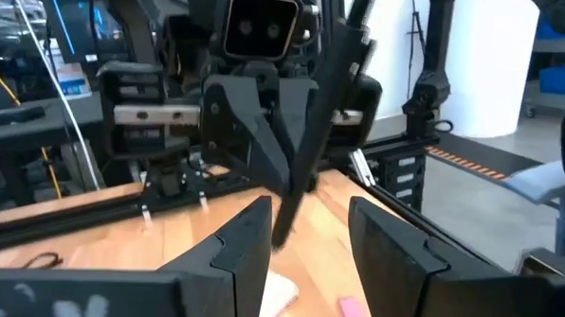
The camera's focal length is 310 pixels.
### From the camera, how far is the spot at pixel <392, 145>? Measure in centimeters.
74.6 centimeters.

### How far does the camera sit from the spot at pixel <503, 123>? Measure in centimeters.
306.2 centimeters.

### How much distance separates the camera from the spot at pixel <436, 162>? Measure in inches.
103.6 inches.

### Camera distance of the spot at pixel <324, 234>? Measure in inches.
18.8 inches.

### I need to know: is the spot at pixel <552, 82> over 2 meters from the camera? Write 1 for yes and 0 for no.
1

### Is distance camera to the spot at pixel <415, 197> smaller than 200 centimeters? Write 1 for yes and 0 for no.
1

